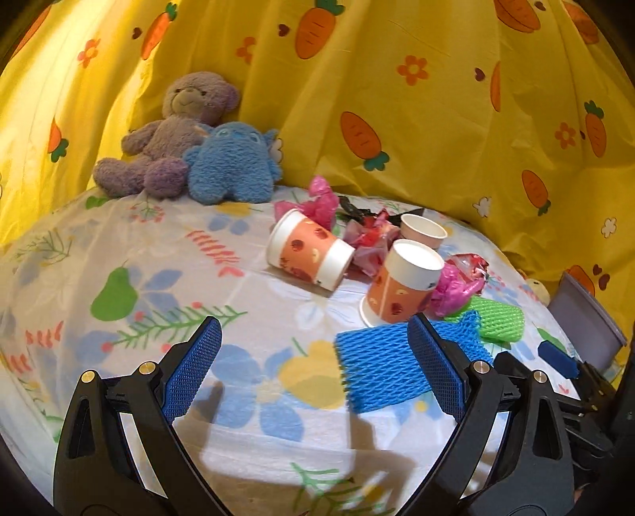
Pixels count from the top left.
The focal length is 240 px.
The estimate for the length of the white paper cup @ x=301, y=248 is 3.4 in.
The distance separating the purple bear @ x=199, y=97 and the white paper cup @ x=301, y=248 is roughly 18.5 in.
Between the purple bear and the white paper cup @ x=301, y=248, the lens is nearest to the white paper cup.
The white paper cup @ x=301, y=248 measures 2.3 in across.
